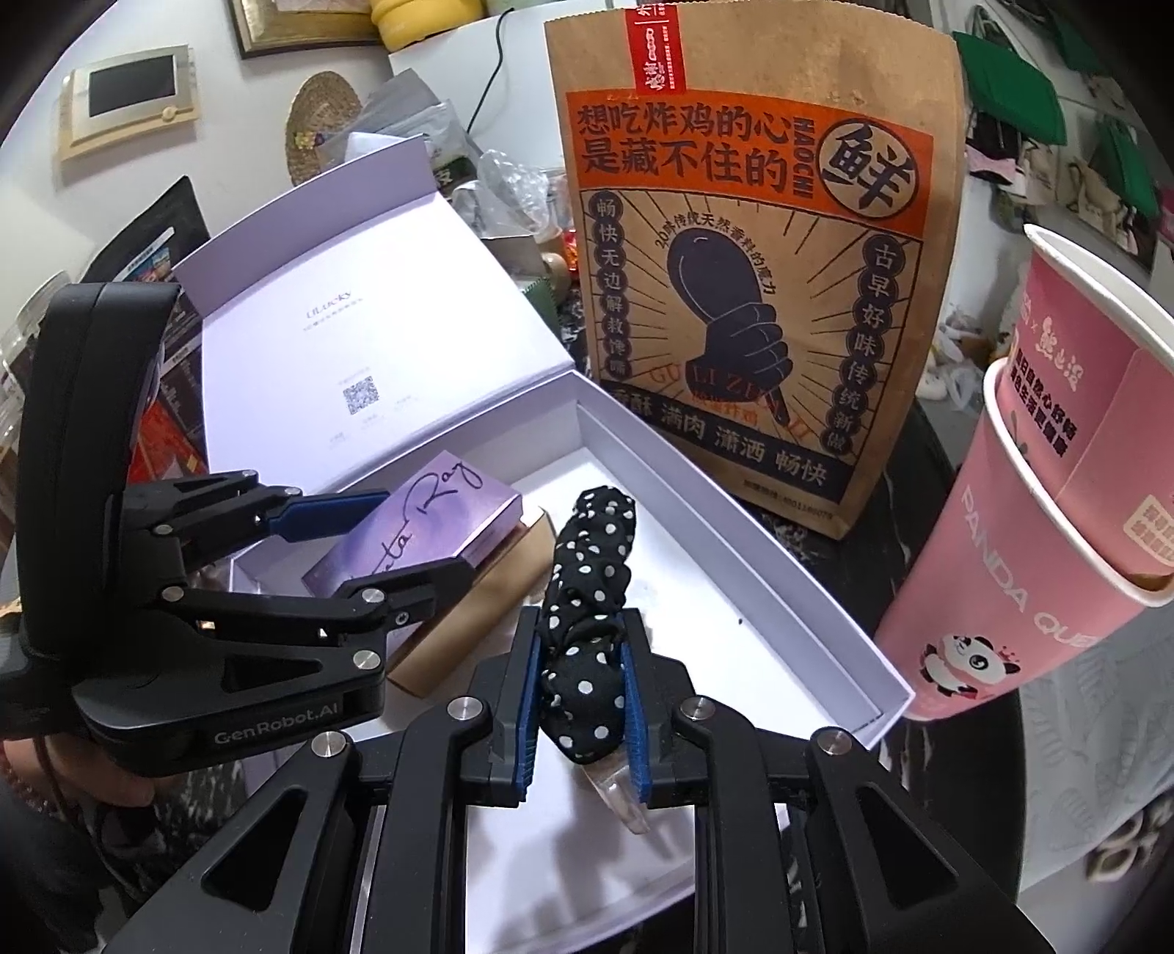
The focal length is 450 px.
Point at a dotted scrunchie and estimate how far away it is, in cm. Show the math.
Pixel: (580, 624)
Edges: (539, 622), (623, 626)
Size in the image = √((623 − 539)² + (626 − 622)²) = 84 px
Physical size ≈ 2.1 cm
Depth = focal length × physical size / size in the image = 450 × 2.1 / 84 = 11.2 cm
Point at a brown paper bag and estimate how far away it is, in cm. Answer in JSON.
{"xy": [764, 160], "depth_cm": 11.0}
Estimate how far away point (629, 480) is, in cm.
23.8
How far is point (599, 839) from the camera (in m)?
0.14
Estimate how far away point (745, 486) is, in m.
0.22
